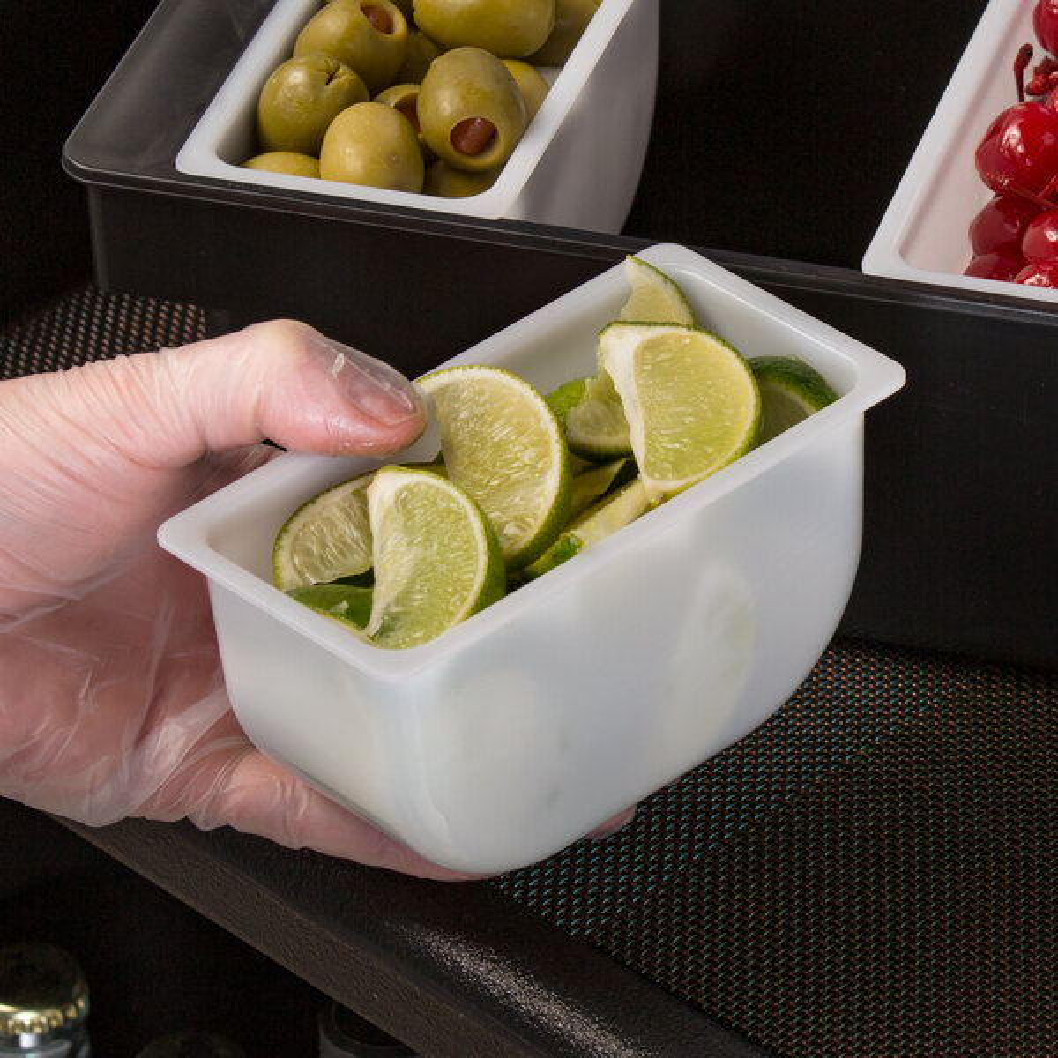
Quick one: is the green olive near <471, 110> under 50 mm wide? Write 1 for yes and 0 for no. 1
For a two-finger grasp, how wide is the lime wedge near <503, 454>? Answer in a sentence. The width across the lime wedge near <503, 454> works out to 25 mm.
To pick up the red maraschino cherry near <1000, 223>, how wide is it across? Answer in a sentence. To grasp the red maraschino cherry near <1000, 223>, the gripper must open about 18 mm.
